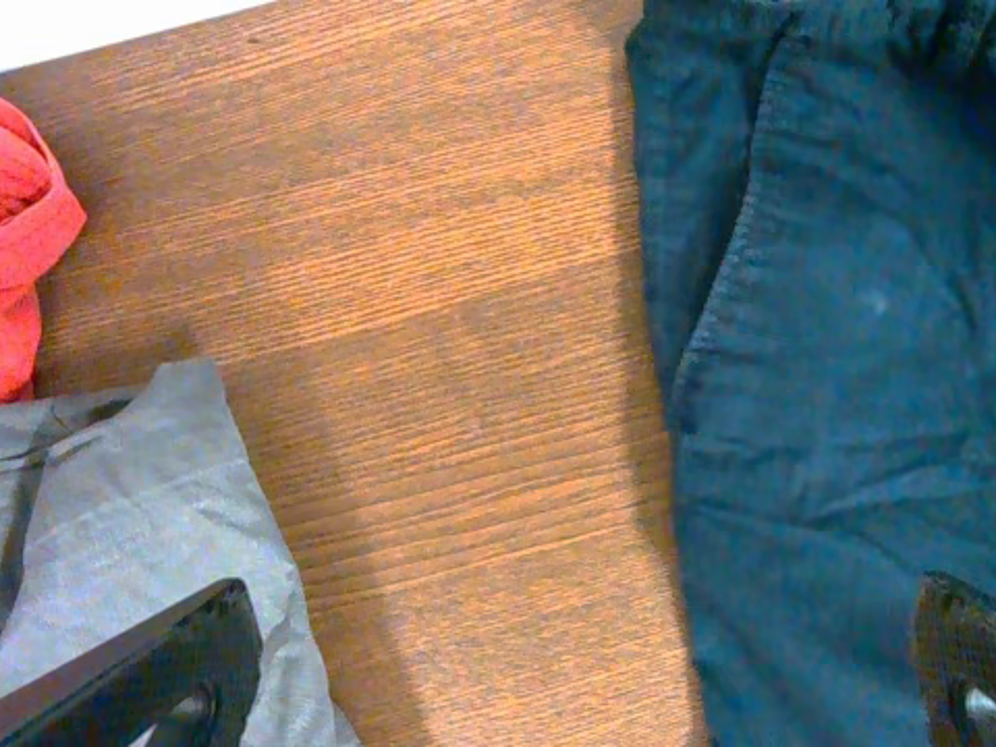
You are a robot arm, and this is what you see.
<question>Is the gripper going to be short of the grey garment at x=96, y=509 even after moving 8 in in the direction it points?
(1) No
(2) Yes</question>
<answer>(1)</answer>
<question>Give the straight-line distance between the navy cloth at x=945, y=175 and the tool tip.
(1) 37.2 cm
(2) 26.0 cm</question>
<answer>(2)</answer>
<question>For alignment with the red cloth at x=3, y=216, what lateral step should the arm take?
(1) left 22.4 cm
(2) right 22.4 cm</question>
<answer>(1)</answer>
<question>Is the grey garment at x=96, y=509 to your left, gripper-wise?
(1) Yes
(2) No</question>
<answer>(1)</answer>
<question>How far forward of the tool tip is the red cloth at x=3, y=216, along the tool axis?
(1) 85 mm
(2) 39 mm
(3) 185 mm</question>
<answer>(3)</answer>
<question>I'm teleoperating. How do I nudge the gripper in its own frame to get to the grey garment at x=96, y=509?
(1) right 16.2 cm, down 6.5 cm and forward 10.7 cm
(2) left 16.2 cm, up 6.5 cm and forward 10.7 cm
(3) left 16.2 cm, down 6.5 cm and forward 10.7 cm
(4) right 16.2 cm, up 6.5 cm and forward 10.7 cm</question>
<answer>(3)</answer>
